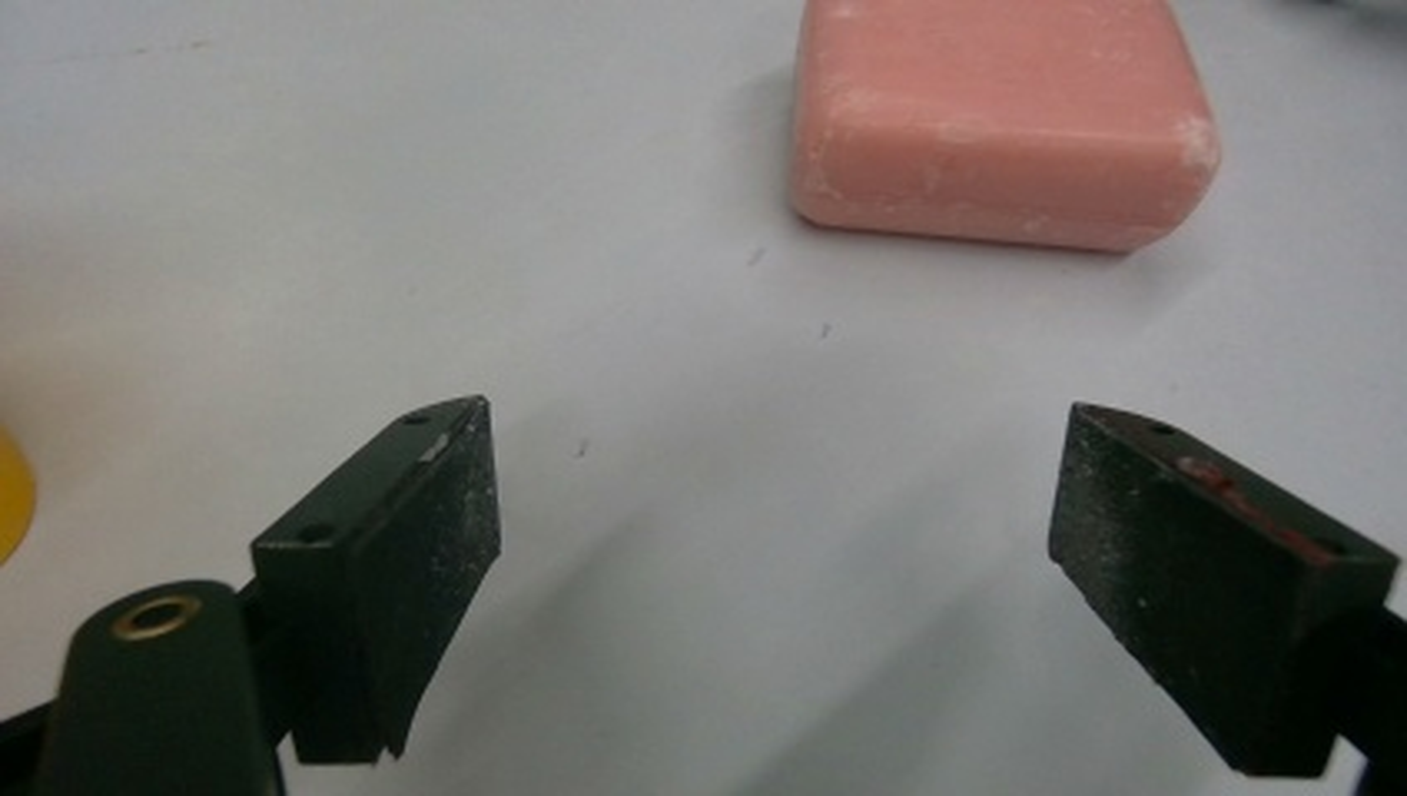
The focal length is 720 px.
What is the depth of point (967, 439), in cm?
12.7
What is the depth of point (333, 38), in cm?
18.1
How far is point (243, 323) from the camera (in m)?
0.137
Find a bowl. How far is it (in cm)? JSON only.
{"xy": [11, 499], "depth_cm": 11.4}
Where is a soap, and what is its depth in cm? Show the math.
Pixel: (1000, 124)
Opposite edges: (794, 126), (1216, 126)
Size in pixels = 1216 - 794 = 422 px
Physical size ≈ 7.4 cm
Depth = focal length × physical size / size in pixels = 720 × 7.4 / 422 = 12.6 cm
